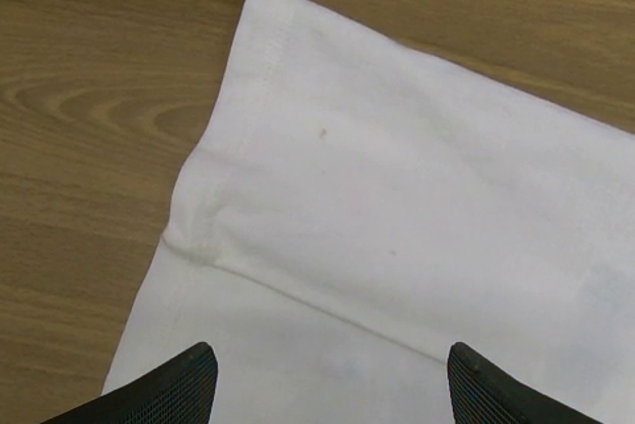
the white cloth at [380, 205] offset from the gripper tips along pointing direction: 0.099 m
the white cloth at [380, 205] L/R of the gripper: right
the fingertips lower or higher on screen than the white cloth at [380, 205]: lower
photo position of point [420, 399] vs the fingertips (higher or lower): lower
